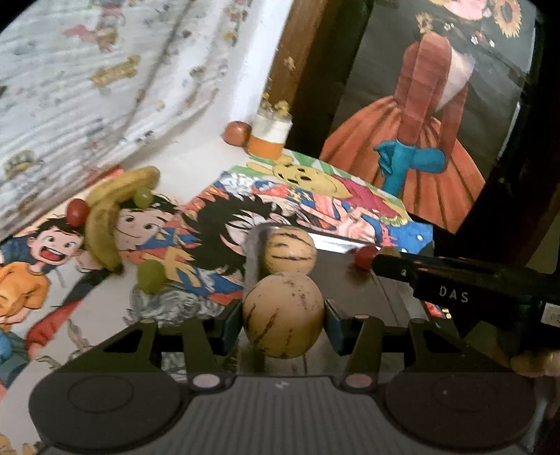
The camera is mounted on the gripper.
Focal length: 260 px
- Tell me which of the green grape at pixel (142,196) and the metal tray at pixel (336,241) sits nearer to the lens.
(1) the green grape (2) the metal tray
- (1) the green grape
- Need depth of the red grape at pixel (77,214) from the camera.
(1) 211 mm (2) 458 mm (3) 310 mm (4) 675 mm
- (1) 211 mm
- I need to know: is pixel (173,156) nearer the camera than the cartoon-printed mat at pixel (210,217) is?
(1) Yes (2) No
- (2) No
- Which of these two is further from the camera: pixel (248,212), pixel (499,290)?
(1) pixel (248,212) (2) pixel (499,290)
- (1) pixel (248,212)
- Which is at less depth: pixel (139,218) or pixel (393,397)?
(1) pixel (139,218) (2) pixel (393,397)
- (2) pixel (393,397)
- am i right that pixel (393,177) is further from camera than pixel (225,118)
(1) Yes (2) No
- (1) Yes
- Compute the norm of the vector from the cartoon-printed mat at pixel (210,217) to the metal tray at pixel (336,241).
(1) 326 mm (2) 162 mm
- (2) 162 mm
